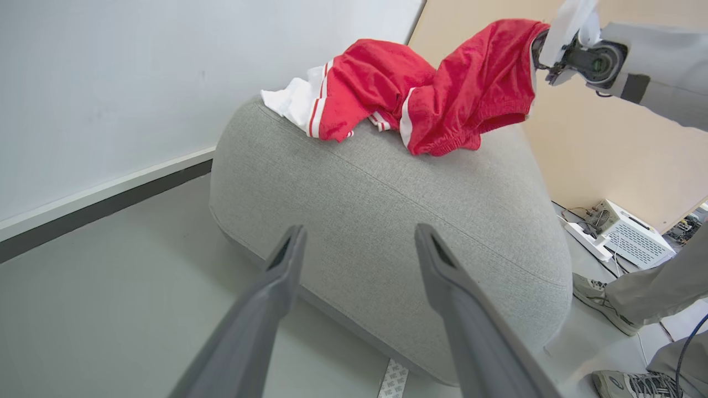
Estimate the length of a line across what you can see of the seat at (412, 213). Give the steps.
True span ≈ 51.6 cm
Edge pixels: (244, 104), (568, 314)
Span in pixels = √((568 − 244)² + (314 − 104)²) = 386 px
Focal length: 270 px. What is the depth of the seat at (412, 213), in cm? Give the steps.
Distance from the camera = focal length × true span ÷ span in pixels = 270 × 51.6 ÷ 386 = 36.1 cm
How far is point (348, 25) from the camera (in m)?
0.891
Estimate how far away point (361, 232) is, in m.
0.344
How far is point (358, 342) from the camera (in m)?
0.511
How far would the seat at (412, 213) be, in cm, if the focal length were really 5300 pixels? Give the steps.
Distance from the camera = focal length × true span ÷ span in pixels = 5300 × 51.6 ÷ 386 = 708.5 cm
